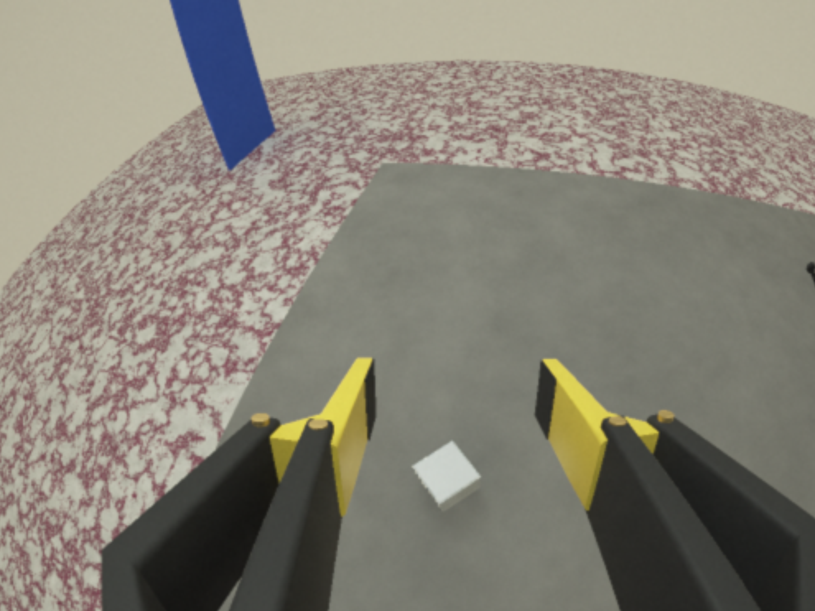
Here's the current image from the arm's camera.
- How much reach is still needed along the approach axis to get level with the cube @ (448, 476)? No need to be exact. Answer in a sentence.
- Depth-wise, along the approach, the cube @ (448, 476) lies in front of the fingers by 52 millimeters.
- Lateral offset direction of the surface at (425, 432) relative to the TCP: left or right? Answer in a sentence.
- Relative to my fingers, the surface at (425, 432) is on my left.
- Seen from my wrist camera, is the cube @ (448, 476) above or below my line, and how far? No need to be exact. Answer in a sentence.
- The up/down move of the end effector in its own frame that lines it up with the cube @ (448, 476) is 83 millimeters down.
